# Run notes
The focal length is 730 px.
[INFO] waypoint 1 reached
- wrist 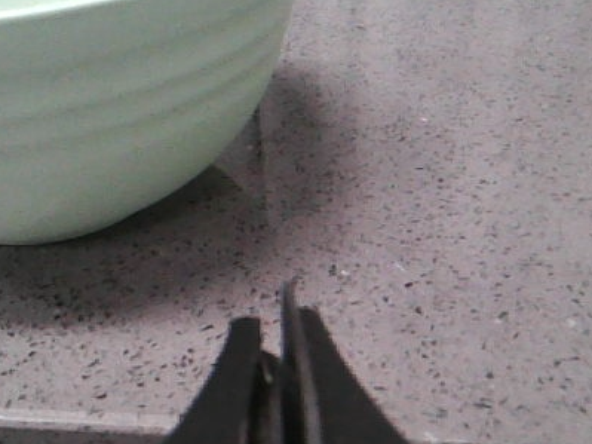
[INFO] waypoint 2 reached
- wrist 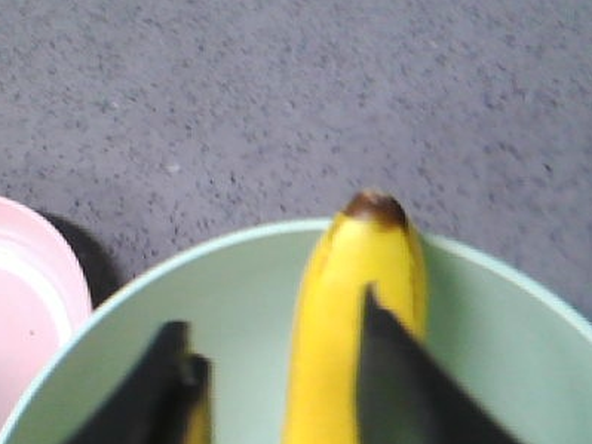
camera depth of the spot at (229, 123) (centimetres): 37.8
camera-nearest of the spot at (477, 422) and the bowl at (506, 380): spot at (477, 422)
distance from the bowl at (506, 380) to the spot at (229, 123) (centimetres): 19.8
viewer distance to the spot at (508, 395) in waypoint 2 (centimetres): 24.5
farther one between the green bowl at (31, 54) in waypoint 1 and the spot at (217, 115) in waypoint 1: spot at (217, 115) in waypoint 1
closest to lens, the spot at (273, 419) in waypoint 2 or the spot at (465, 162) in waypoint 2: spot at (273, 419) in waypoint 2
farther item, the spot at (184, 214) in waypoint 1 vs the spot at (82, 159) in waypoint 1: spot at (184, 214) in waypoint 1
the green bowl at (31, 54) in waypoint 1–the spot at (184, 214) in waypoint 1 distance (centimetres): 11.1
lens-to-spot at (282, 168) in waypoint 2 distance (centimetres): 35.8
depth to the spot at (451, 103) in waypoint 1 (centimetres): 32.8
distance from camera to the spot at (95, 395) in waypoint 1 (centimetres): 19.5
